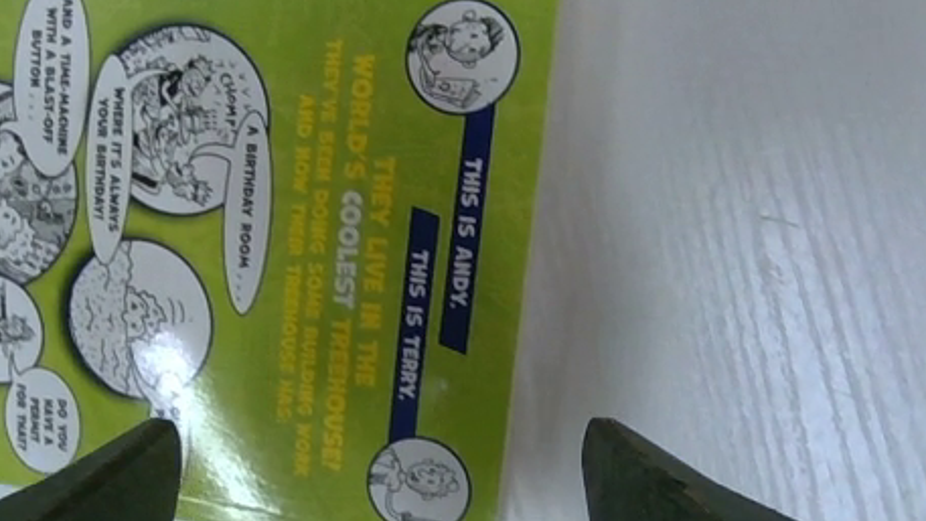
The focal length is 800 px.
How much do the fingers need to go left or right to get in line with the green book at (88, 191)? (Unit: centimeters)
6.8 cm left
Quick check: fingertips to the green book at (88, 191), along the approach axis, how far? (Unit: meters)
0.061 m
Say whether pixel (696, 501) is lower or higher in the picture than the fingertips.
lower
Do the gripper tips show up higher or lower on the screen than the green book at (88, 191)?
lower
